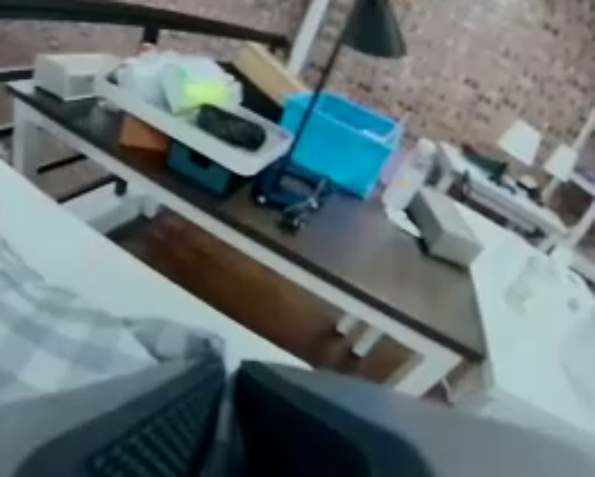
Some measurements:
The distance between the lens and point [314, 82] is 2.55 m.
Straight-line distance, point [314, 82] to point [35, 14]: 2.19 m.
Point [87, 205] is at a depth of 1.35 m.
The estimated distance from point [441, 37] to point [119, 228] is 2.44 m.
Point [35, 14] has a depth from the camera of 0.62 m.
The scene depth at point [441, 37] is 2.17 m.
